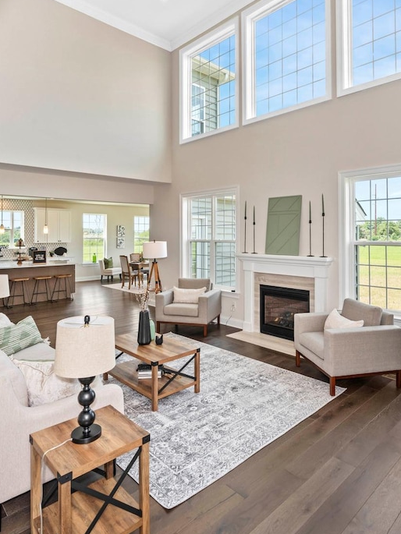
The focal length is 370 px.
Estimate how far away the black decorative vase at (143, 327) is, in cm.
384.2
